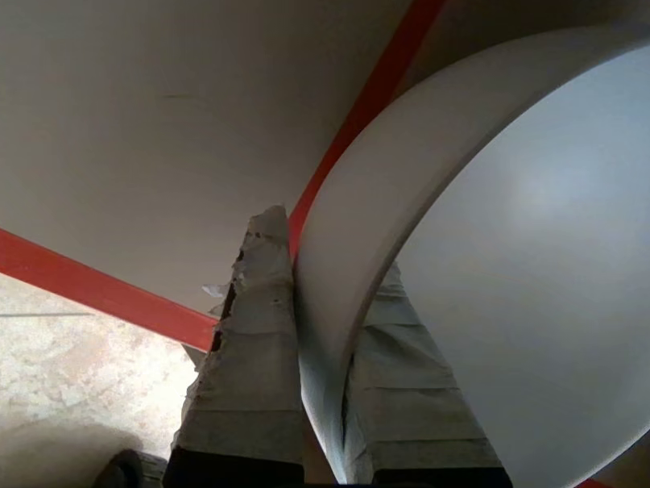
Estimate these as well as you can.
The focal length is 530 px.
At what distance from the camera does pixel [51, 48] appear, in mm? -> 104
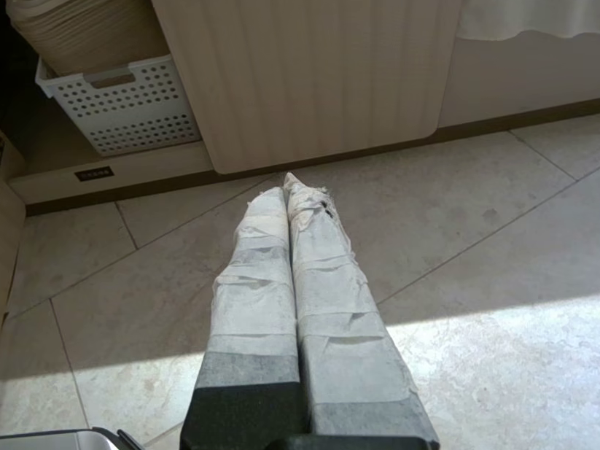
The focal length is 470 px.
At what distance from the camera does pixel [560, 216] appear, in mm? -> 827
